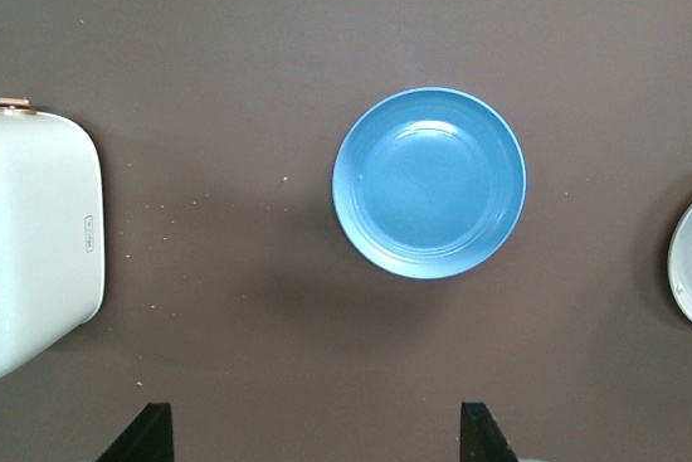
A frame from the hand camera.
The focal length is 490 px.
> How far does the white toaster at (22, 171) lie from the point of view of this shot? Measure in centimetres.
39.4 cm
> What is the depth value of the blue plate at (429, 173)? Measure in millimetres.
519 mm
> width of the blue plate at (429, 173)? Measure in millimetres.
198 mm
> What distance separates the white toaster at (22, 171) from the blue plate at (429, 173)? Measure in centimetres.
37.4 cm
